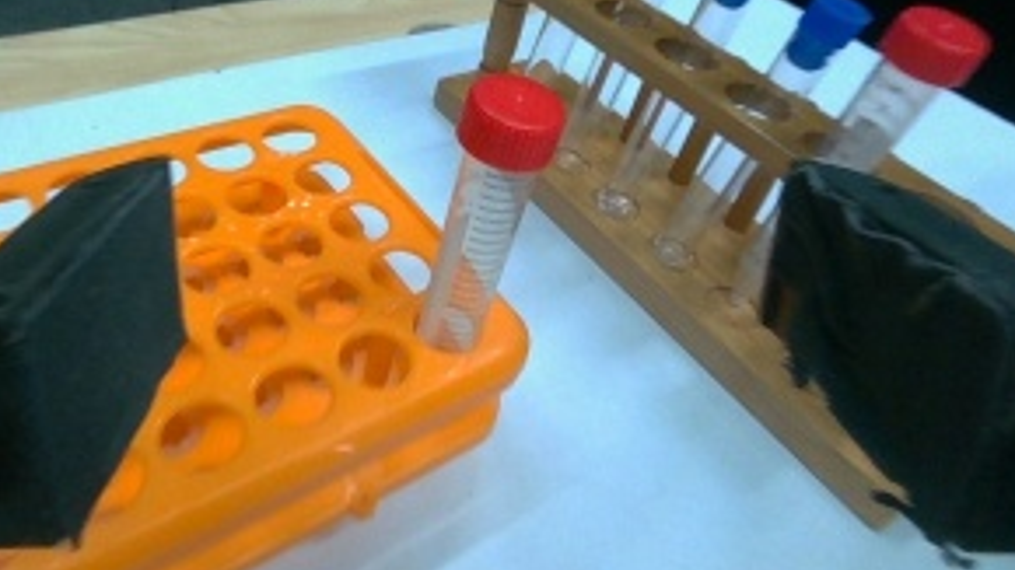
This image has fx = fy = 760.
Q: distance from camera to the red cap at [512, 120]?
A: 150 millimetres
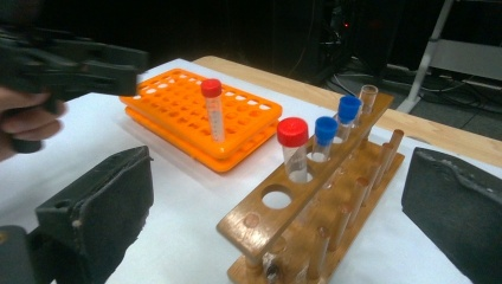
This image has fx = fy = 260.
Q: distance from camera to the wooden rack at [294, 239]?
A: 233 millimetres
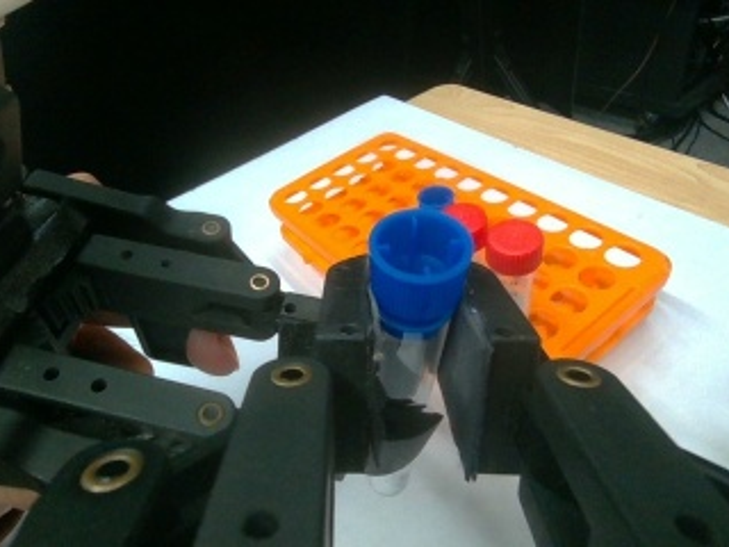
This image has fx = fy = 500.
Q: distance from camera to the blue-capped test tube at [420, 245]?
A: 76 millimetres
